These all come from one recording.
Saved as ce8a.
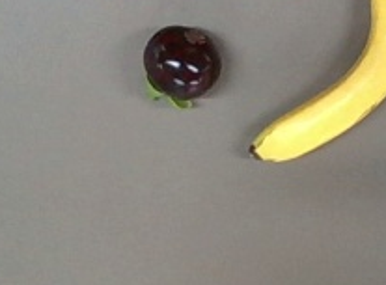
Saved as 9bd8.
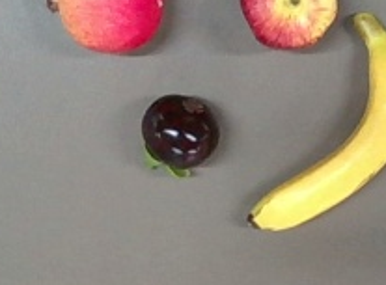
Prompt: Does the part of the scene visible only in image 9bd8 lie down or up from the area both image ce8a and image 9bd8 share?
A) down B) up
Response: B)

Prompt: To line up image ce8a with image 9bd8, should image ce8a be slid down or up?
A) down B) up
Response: A)

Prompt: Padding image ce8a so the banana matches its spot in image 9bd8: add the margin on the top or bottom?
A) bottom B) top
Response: B)

